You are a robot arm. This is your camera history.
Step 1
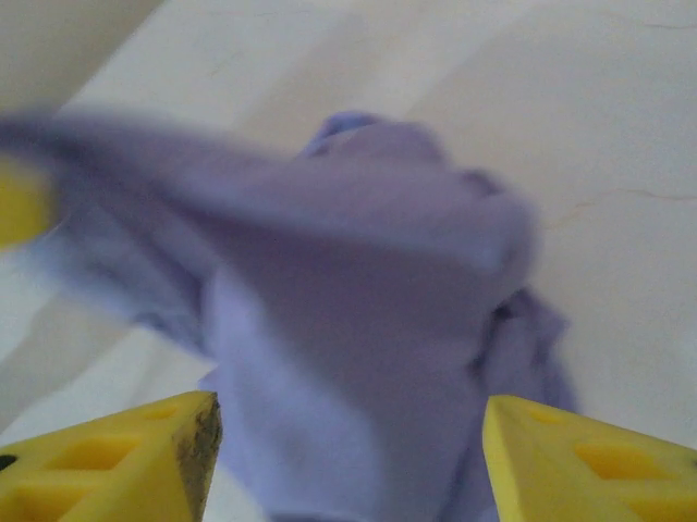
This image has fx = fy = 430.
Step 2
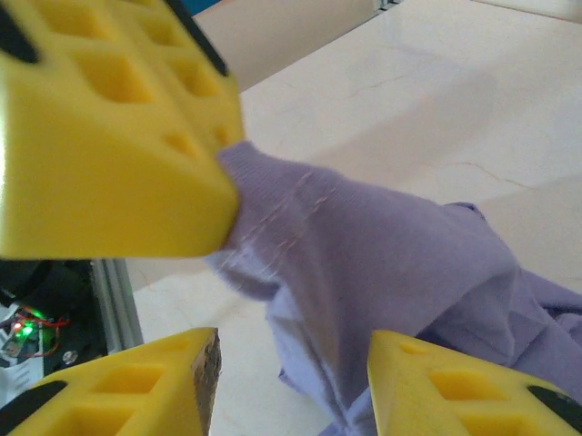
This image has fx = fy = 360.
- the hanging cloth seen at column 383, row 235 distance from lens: 9.2 cm
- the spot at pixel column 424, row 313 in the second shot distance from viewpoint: 10.2 cm
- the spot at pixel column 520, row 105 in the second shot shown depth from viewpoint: 43.1 cm
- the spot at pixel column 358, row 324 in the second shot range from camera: 9.8 cm
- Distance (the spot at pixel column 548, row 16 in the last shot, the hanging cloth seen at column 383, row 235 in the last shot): 64.1 cm
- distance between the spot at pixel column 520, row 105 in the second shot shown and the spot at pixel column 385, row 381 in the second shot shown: 47.1 cm
